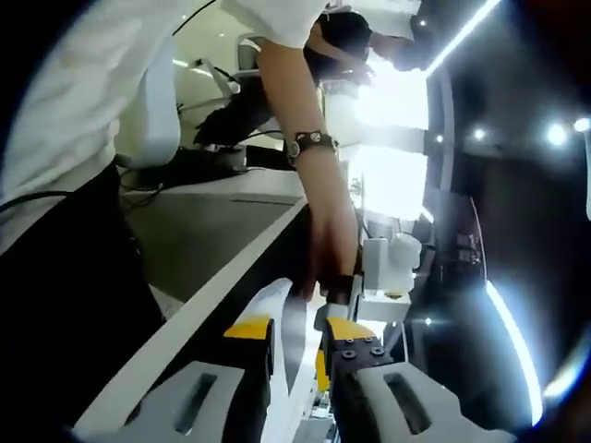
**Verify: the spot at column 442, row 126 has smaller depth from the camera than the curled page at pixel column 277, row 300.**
no

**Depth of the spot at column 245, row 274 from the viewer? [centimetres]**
9.8

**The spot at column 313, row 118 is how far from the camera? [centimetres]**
21.9

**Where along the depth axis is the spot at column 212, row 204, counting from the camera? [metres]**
0.340

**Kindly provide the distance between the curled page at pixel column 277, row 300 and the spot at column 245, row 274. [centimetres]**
2.8

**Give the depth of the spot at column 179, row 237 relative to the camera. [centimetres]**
35.2

